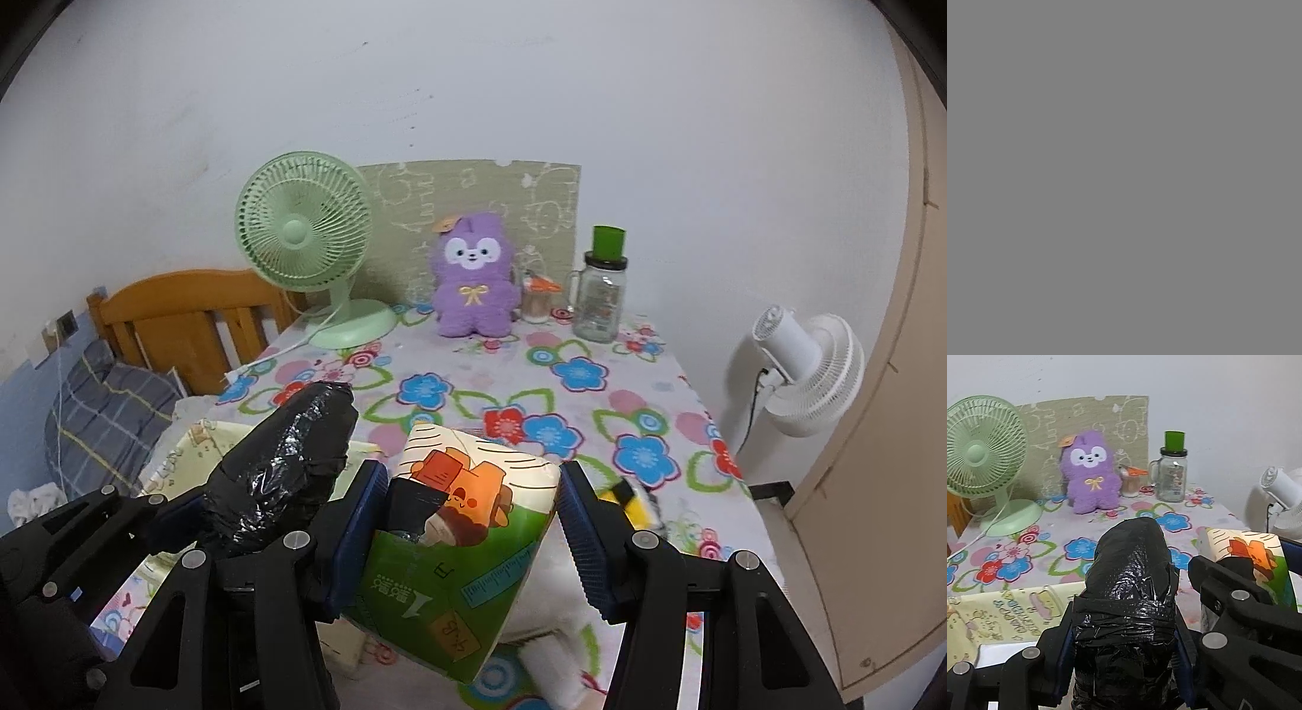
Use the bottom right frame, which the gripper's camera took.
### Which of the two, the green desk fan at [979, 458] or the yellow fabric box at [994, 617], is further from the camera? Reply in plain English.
Seen from the camera, of the green desk fan at [979, 458] and the yellow fabric box at [994, 617] the further one is the green desk fan.

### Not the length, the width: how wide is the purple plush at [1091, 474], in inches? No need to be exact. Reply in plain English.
The physical width of the purple plush at [1091, 474] comes out to 5 in.

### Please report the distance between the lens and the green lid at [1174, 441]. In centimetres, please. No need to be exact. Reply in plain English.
Measured from the camera, the green lid at [1174, 441] is 55 cm away.

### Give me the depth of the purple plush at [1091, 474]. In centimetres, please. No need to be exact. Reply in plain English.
The camera is separated from the purple plush at [1091, 474] by 56 cm.

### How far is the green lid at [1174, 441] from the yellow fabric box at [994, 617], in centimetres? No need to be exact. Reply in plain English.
The vector from the green lid at [1174, 441] to the yellow fabric box at [994, 617] has a length of 54 cm.

